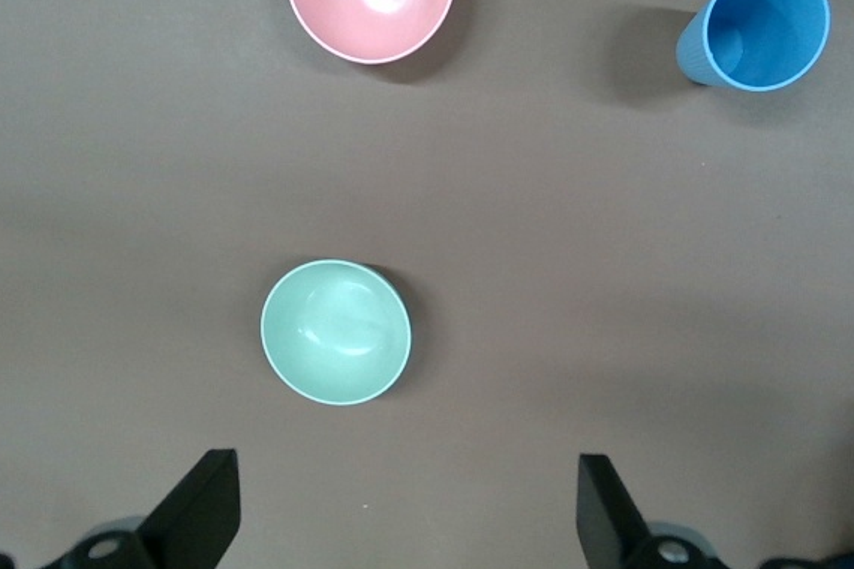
How far is the green bowl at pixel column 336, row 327 laterally from where the fingertips are?

9.7 centimeters to the left.

How much more forward travel do the fingers need to be level with the green bowl?

Looks like 39.3 centimeters.

